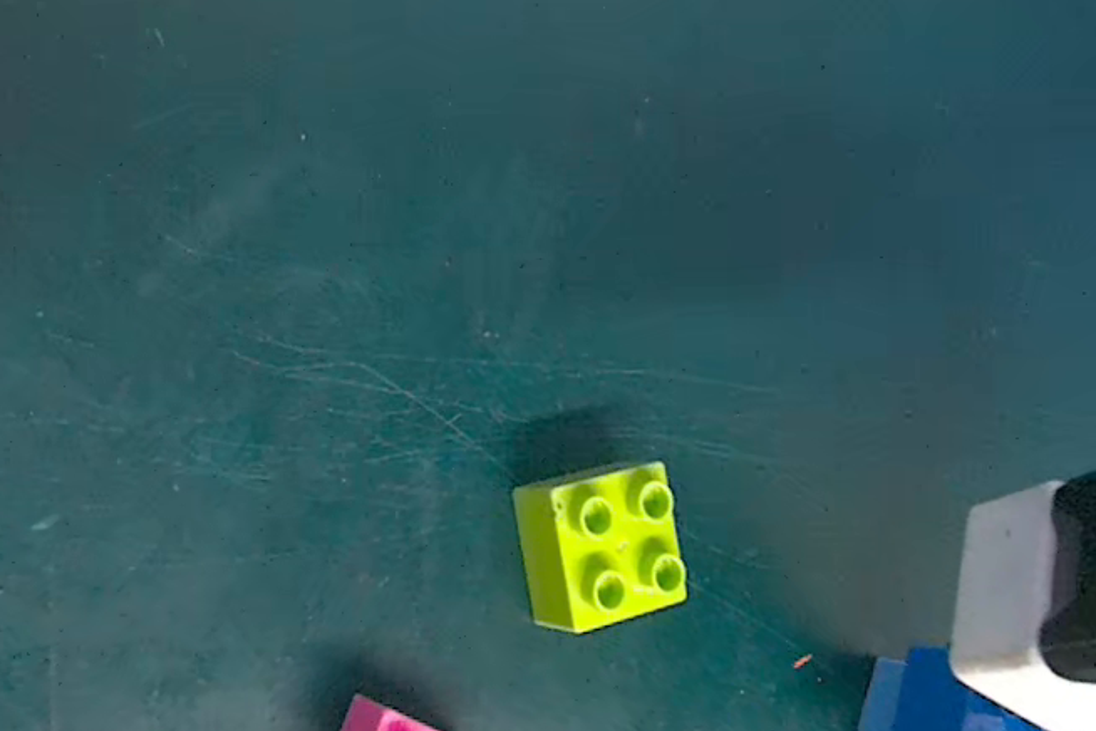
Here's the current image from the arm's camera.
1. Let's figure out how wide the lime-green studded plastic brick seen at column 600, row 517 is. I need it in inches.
I'd say 1.4 in.
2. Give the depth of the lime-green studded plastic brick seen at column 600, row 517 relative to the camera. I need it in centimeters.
Somewhere near 25.7 cm.
